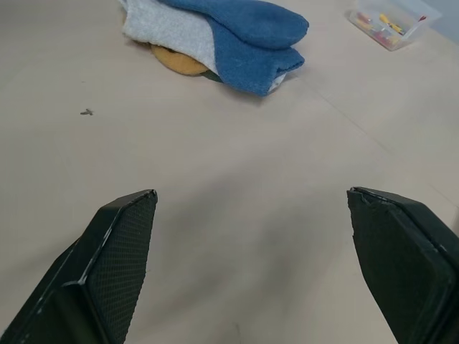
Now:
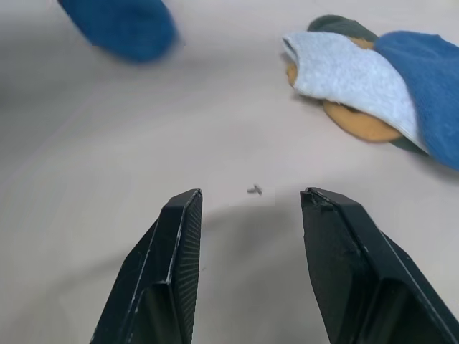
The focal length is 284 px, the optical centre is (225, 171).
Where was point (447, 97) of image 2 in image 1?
[238, 40]
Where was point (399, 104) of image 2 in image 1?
[204, 45]
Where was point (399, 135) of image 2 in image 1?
[205, 68]
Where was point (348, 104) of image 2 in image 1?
[166, 46]
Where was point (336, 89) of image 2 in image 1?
[156, 33]
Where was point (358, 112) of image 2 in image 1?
[174, 51]
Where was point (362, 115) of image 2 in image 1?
[178, 54]
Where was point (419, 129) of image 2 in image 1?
[216, 62]
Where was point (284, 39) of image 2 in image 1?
out of view
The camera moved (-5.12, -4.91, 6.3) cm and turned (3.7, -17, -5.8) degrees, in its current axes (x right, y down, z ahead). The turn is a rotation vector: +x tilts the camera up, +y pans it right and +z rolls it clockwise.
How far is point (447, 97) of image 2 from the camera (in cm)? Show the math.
In image 1: (238, 40)
Lens distortion: small
Without the rotation = (238, 40) rotated by (-3.7, 17, 5.8) degrees = (338, 60)
Shift in x = 338 - 447 = -109 px
Pixels from centre = 338 - 225 = 113 px
Depth = (focal length * move right - pixels from centre * move ahead) / shift = (284 * (-5.12) - 113 * 6.3) / (-109) = (-1454.08 - 711.9) / (-109) = -2165.98 / (-109) = 19.9 cm
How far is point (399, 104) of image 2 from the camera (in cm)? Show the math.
In image 1: (204, 45)
Lens distortion: small
Without the rotation = (204, 45) rotated by (-3.7, 17, 5.8) degrees = (301, 66)
Shift in x = 301 - 399 = -98 px
Pixels from centre = 301 - 225 = 76 px
Depth = (focal length * move right - pixels from centre * move ahead) / shift = (284 * (-5.12) - 76 * 6.3) / (-98) = (-1454.08 - 478.8) / (-98) = -1932.88 / (-98) = 19.7 cm
